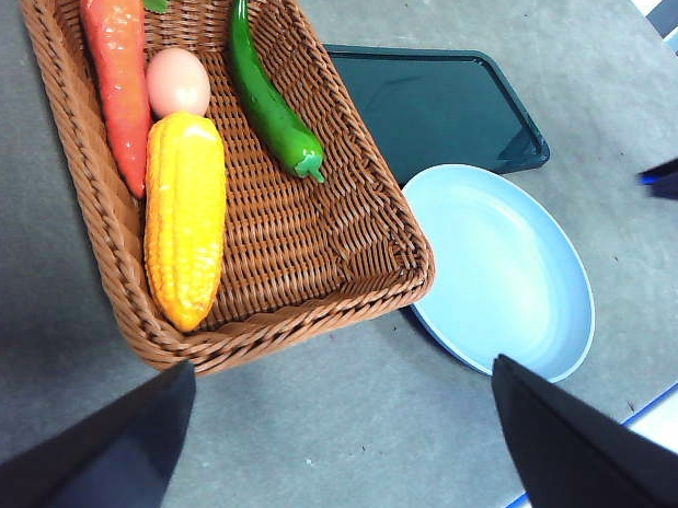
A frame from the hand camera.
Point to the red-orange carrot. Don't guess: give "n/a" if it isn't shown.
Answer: (x=118, y=76)
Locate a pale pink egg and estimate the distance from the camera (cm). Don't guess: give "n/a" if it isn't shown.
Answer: (x=177, y=82), 33 cm
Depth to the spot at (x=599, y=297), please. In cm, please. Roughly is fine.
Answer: Its depth is about 48 cm.
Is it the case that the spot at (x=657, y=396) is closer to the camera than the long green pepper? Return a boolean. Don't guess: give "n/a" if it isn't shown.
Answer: false
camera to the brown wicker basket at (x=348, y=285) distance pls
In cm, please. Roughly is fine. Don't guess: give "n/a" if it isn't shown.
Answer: Estimated at 35 cm.
